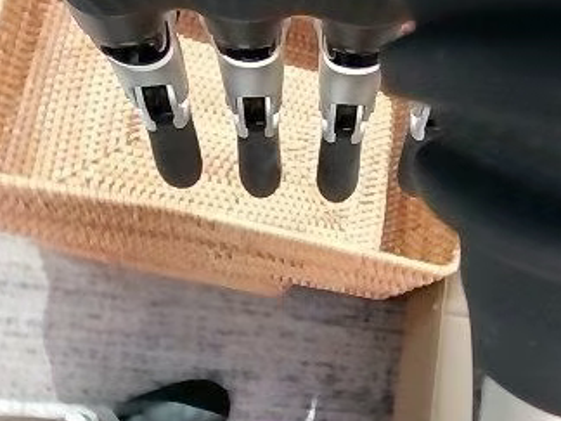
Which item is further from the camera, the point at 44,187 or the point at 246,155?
the point at 44,187

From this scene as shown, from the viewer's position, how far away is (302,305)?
62.3 centimetres

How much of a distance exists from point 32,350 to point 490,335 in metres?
0.576

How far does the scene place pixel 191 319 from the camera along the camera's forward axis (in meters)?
0.595

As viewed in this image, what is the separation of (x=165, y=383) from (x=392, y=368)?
261 mm

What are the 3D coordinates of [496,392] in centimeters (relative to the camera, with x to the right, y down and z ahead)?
(2.9, 2.4, 7.0)

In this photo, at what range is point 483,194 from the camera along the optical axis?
6.5 cm

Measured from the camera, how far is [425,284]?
0.447m

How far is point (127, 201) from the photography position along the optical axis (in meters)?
0.379

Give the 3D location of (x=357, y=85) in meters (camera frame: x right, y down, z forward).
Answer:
(0.021, -0.033, 0.154)

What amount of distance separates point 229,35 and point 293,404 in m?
0.515

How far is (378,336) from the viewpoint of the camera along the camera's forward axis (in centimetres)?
62.5

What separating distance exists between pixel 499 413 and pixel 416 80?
4.4cm

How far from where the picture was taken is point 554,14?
5.3cm

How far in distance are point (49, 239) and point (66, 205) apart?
98 millimetres

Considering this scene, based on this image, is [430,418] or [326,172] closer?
[326,172]

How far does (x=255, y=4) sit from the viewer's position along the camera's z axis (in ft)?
0.291

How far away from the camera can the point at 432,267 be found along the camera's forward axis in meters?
0.411

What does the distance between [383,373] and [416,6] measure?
593 mm

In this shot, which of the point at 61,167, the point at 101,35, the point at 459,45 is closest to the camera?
the point at 459,45

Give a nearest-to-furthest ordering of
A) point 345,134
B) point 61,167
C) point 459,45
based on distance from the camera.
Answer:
point 459,45, point 345,134, point 61,167

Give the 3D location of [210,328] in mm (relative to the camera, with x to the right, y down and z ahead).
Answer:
(-79, 132, 595)

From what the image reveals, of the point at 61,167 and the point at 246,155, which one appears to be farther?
the point at 61,167
